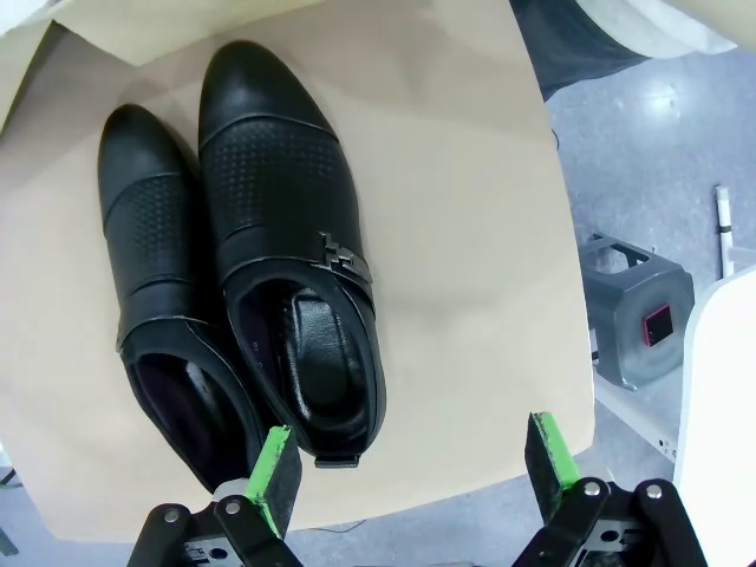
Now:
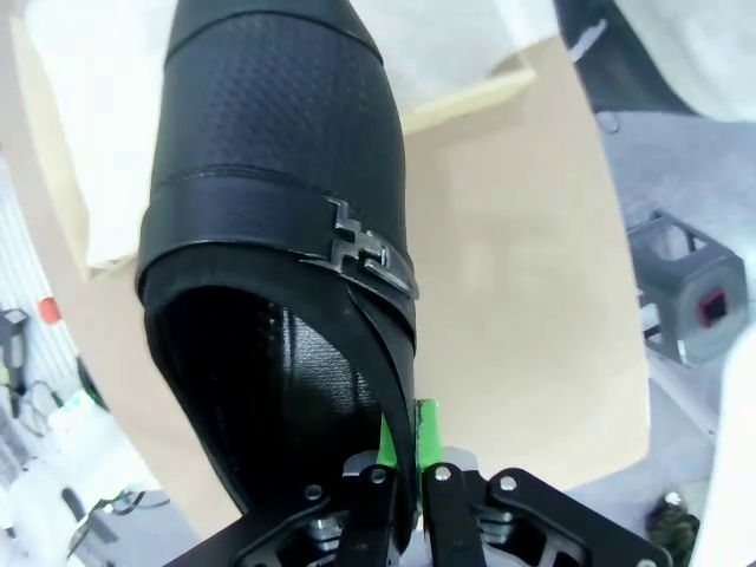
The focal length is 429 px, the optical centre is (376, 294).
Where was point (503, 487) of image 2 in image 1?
on the gripper
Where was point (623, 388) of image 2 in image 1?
[560, 345]
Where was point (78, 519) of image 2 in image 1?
out of view
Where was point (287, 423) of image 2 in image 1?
moved
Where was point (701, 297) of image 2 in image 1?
[644, 310]
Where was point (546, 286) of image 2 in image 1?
[454, 192]
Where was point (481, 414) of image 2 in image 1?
hidden
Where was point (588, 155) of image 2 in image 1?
[506, 49]
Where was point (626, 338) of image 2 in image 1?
[562, 275]
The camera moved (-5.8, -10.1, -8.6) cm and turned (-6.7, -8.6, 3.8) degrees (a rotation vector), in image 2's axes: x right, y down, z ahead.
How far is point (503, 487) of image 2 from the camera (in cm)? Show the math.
Same point in image 1: it moves with the camera, so can't triangulate
Depth by eye ≈ 9.4 cm
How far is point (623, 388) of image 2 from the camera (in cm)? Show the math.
Same point in image 1: (560, 345)
Lens distortion: too large to triangulate
Depth by eye ≈ 37.8 cm
